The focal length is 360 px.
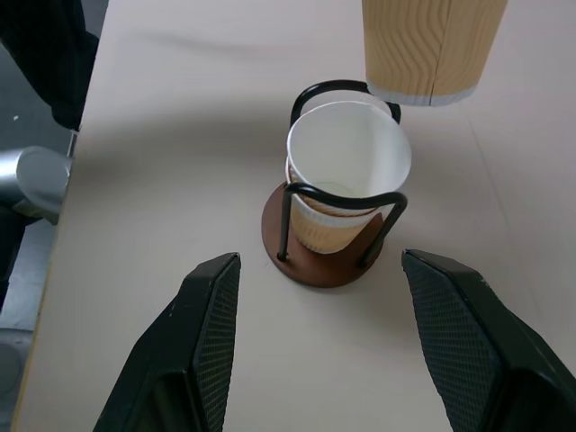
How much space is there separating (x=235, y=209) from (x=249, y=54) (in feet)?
0.66

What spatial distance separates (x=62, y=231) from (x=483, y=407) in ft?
1.04

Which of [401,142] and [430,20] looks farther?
[401,142]

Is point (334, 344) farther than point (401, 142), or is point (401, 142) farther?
point (334, 344)

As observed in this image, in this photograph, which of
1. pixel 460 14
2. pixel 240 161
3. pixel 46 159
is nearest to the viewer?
pixel 460 14

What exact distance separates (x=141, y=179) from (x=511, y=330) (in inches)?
12.19

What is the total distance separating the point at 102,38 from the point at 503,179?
456 mm

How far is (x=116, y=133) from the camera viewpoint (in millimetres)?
341

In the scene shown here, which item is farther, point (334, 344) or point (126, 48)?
point (126, 48)

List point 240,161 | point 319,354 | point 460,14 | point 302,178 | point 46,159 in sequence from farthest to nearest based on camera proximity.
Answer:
point 46,159 > point 240,161 > point 319,354 > point 302,178 > point 460,14

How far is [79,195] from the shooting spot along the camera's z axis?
30.8 cm

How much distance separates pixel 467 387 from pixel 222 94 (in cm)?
35.8

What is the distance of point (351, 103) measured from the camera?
21.9cm

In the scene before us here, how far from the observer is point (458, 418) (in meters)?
0.07

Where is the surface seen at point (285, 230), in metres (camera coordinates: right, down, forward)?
(0.002, 0.010, 0.236)

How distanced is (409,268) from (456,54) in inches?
4.42

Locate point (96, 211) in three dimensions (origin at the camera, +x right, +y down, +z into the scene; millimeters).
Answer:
(-160, -5, 303)

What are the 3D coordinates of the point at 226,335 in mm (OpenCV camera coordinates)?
(-13, 27, 81)

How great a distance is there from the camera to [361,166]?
25.0 cm

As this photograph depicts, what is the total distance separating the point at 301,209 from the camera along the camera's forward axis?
219mm

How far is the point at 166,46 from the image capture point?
400 millimetres

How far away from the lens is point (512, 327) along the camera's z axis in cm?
6.5

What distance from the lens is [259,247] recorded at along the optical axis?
0.30 meters
